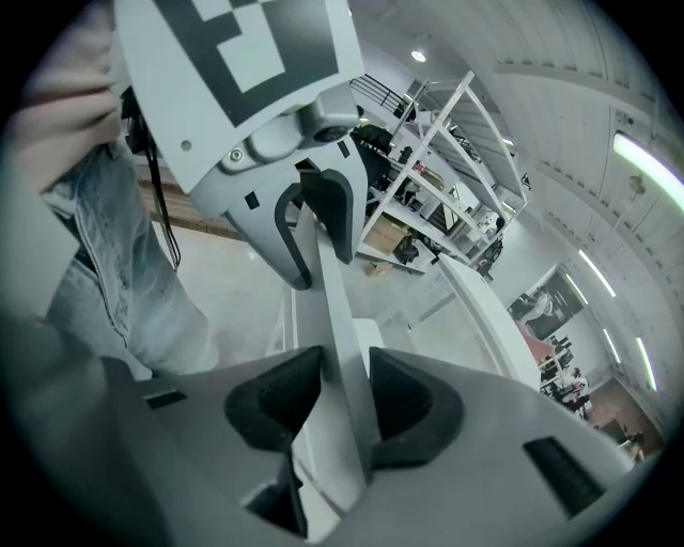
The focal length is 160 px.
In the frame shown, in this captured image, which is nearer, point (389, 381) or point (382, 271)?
point (389, 381)

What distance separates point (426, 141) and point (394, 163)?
0.370 metres

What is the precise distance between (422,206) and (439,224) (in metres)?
1.158

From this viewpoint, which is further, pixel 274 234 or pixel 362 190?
pixel 362 190

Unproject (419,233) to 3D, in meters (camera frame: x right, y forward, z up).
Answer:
(1.231, 2.451, 0.553)

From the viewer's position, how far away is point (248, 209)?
0.081m

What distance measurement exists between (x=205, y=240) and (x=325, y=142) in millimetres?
1427

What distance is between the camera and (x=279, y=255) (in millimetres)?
108

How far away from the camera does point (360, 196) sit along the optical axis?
0.417 ft

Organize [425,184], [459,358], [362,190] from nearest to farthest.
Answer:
[362,190]
[425,184]
[459,358]

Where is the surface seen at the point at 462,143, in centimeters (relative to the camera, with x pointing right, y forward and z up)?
(487.9, 472.2, 511.4)

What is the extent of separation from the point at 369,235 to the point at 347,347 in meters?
1.643

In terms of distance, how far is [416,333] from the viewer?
1435 mm

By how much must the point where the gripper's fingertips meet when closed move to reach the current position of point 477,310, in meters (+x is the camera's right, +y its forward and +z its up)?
(0.555, 0.431, -0.126)

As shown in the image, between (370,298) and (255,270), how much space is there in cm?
102.2

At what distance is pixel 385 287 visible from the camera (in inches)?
67.25

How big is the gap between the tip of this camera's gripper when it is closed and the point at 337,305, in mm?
27

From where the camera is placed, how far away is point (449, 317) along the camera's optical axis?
6.309 ft

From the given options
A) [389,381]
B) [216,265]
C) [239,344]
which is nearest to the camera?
[389,381]

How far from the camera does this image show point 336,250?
157 mm

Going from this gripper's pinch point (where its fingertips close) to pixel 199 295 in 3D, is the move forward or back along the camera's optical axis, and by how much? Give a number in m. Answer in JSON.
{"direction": "forward", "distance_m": 0.671}

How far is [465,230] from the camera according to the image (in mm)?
2402

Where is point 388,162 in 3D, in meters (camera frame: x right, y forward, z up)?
(0.398, 1.266, 0.939)

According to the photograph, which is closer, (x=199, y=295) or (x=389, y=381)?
(x=389, y=381)

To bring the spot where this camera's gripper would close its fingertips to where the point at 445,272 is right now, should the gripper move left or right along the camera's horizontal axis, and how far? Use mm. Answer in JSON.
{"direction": "right", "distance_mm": 512}

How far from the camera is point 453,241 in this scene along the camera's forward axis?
7.870 feet

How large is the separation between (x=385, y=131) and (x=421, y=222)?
1108mm
